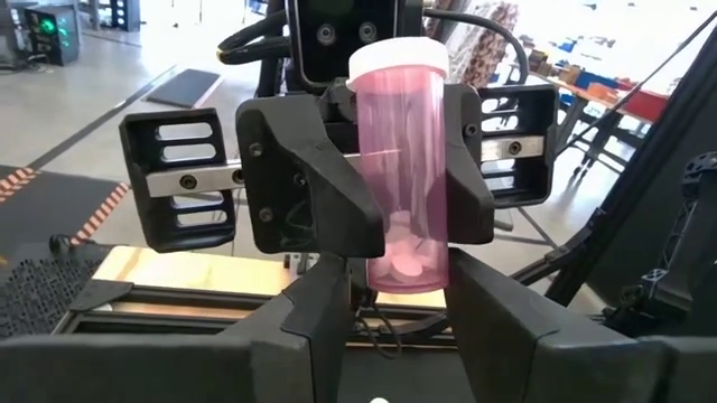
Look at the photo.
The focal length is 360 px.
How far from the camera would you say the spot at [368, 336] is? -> Its depth is about 0.582 m.
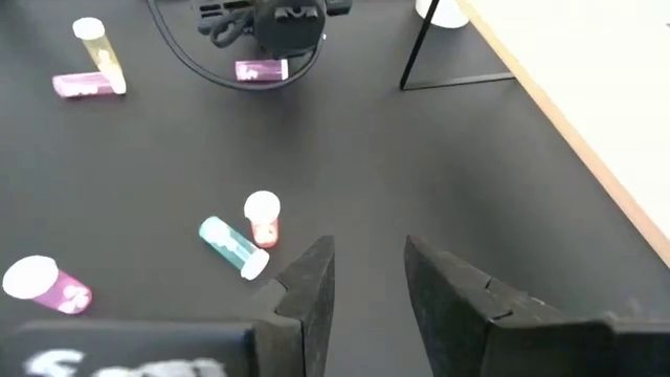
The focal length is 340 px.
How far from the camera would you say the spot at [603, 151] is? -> Its depth is about 0.226 m.
